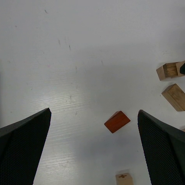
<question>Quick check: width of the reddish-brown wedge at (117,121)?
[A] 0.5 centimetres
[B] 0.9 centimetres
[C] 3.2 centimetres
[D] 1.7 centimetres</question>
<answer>C</answer>
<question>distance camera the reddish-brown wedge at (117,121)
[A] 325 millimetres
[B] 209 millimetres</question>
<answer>A</answer>
